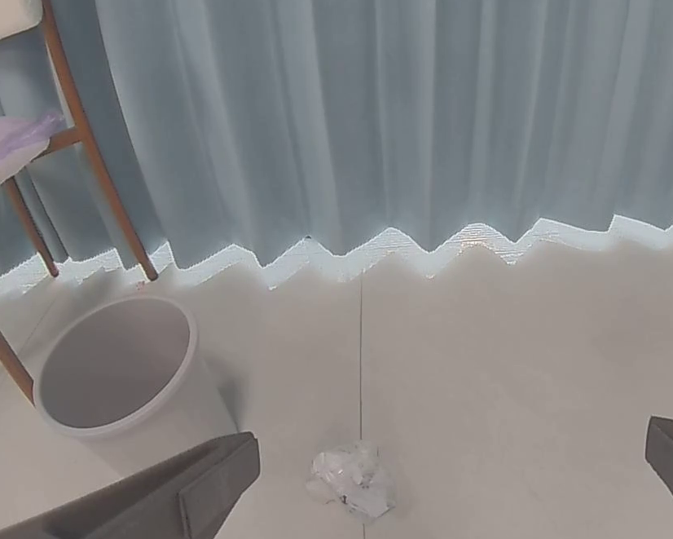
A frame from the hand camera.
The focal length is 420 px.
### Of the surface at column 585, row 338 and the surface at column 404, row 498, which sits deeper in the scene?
the surface at column 585, row 338

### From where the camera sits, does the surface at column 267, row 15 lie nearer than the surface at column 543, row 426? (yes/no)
no

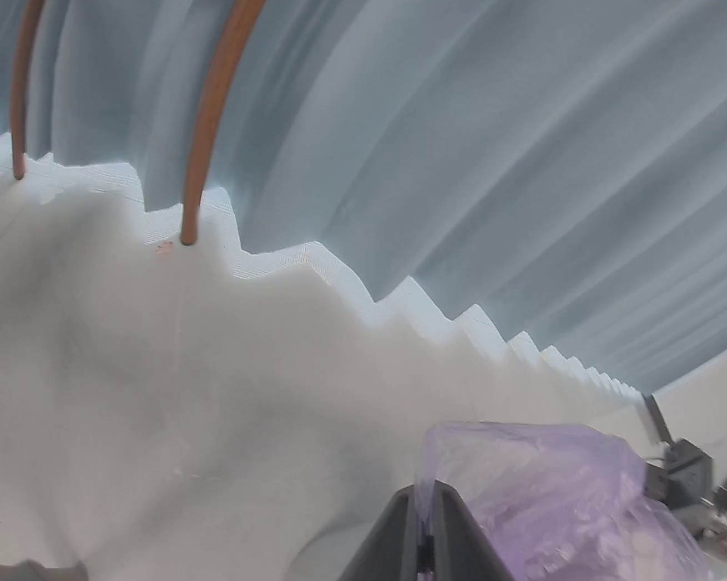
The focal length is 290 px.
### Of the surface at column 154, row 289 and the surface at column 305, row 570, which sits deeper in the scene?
the surface at column 154, row 289

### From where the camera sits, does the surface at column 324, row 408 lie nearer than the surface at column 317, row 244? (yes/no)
yes

